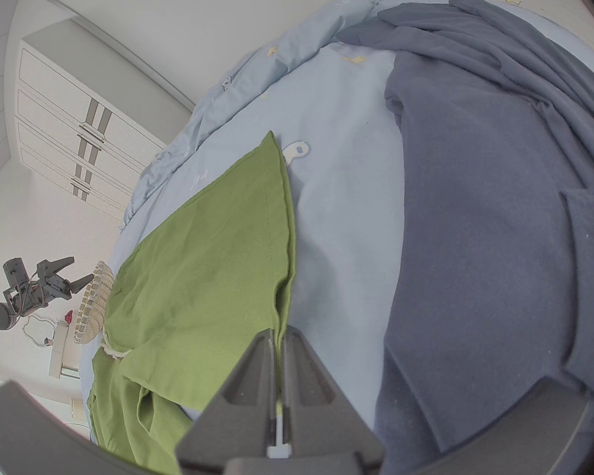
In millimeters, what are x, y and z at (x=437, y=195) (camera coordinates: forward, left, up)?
(86, -72, 21)

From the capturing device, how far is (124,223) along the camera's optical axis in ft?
2.920

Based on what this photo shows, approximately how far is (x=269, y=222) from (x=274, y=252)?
0.028 metres

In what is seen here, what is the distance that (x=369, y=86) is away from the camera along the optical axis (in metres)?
0.164

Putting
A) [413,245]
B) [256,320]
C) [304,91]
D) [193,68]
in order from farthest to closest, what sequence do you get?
[193,68], [304,91], [256,320], [413,245]

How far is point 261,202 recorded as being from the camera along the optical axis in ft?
0.526

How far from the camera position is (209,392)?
0.305 feet

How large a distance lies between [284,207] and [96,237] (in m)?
2.818

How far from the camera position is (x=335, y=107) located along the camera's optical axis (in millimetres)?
180

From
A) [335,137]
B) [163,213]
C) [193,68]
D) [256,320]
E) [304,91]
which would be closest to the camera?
[256,320]

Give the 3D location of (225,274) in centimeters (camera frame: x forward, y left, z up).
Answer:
(14.6, 5.6, -3.0)

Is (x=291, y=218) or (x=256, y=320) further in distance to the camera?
(x=291, y=218)

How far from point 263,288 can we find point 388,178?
0.105 meters

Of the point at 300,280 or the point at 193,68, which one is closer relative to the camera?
the point at 300,280

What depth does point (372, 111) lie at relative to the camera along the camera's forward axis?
0.481 ft

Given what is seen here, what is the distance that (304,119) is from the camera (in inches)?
8.00

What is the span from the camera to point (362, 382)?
0.243 ft

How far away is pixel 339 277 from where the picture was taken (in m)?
0.104

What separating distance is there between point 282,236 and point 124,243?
93.3 centimetres

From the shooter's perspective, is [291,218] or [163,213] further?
[163,213]

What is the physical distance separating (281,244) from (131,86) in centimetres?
168.6

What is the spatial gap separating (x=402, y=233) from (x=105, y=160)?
191.3 cm

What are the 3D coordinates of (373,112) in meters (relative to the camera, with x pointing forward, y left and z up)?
(0.146, -0.069, 0.108)
